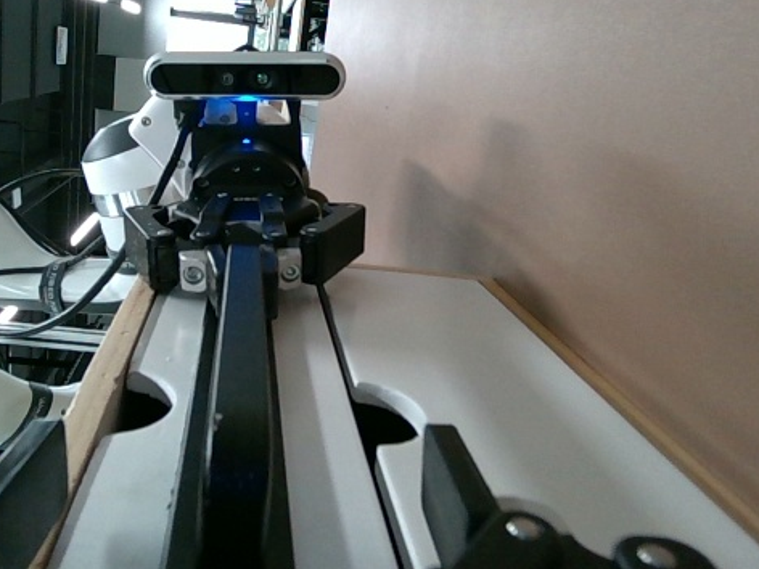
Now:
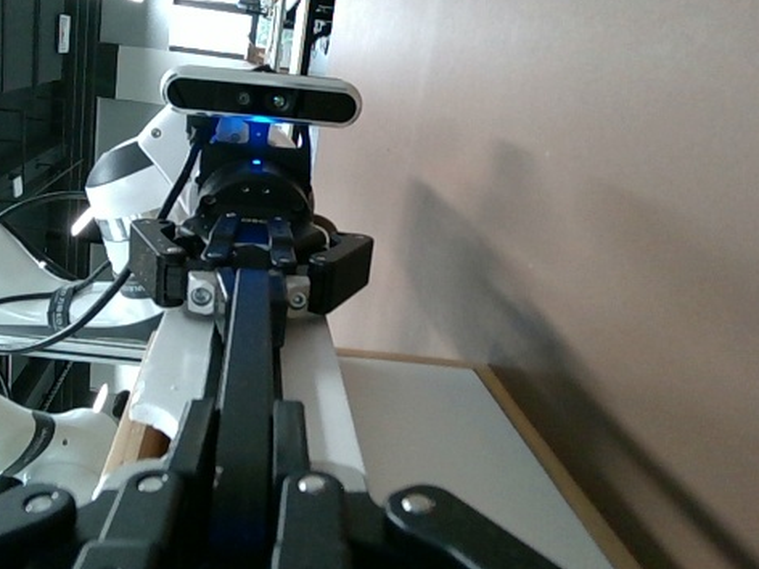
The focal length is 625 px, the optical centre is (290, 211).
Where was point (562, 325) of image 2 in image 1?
[566, 213]
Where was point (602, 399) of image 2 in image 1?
[610, 271]
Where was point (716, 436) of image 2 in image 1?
[730, 265]
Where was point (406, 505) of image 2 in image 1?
on the gripper
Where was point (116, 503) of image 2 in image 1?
on the gripper
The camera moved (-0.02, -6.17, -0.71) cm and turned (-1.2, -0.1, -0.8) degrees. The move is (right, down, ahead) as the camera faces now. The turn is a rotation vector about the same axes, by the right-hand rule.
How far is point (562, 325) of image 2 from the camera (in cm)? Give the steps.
Match in image 1: (566, 213)
Lens distortion: small
Without the rotation = (566, 213) rotated by (1.2, 0.1, 0.8) degrees = (567, 204)
Disparity in y = 204 − 325 = -121 px
Pixels from centre = 204 − 211 = -7 px
Depth = (focal length × move down − pixels from centre × move ahead) ÷ disparity = (625 × (-6.17) − (-7) × (-0.71)) ÷ (-121) = (-3856.25 − 4.97) ÷ (-121) = -3861.22 ÷ (-121) = 31.9 cm
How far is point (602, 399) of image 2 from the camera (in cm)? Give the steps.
Match in image 1: (610, 271)
Lens distortion: small
Without the rotation = (610, 271) rotated by (1.2, 0.1, 0.8) degrees = (610, 262)
Disparity in y = 262 − 399 = -137 px
Pixels from centre = 262 − 211 = 51 px
Depth = (focal length × move down − pixels from centre × move ahead) ÷ disparity = (625 × (-6.17) − 51 × (-0.71)) ÷ (-137) = (-3856.25 − (-36.21)) ÷ (-137) = -3820.04 ÷ (-137) = 27.9 cm
